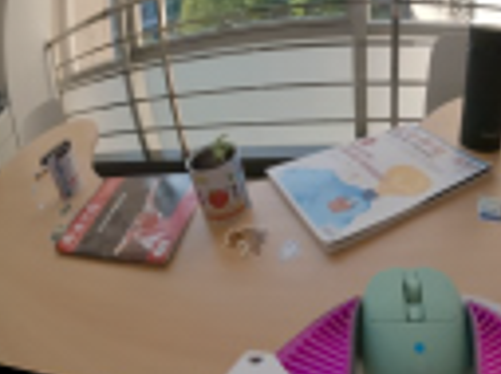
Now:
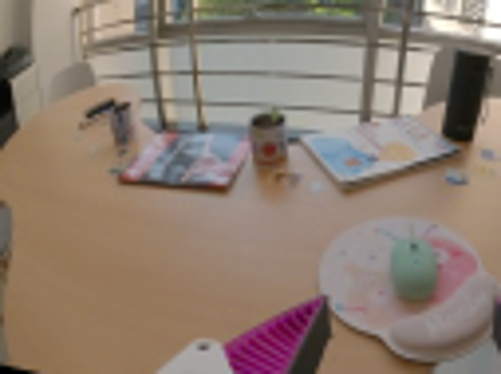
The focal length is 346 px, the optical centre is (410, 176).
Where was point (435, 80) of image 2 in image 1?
[437, 75]
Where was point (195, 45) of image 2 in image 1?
[168, 66]
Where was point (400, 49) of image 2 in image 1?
[392, 44]
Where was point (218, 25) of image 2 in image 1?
[192, 41]
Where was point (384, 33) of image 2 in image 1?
[372, 29]
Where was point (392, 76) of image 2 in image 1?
[386, 76]
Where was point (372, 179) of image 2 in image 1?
[371, 229]
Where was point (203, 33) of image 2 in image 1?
[176, 52]
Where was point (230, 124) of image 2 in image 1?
hidden
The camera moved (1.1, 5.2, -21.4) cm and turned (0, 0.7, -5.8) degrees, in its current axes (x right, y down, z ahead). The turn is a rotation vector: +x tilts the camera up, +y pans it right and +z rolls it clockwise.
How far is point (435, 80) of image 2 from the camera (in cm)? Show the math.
Match in image 1: (437, 75)
Lens distortion: small
Without the rotation = (437, 75) rotated by (0, -0.7, 5.8) degrees = (443, 78)
Parallax in x = 443 - 435 = 8 px, too small to triangulate
Estimated depth ≈ 141.1 cm
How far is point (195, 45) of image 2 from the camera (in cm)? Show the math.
Match in image 1: (168, 66)
Lens distortion: too large to triangulate
Estimated depth ≈ 169.6 cm
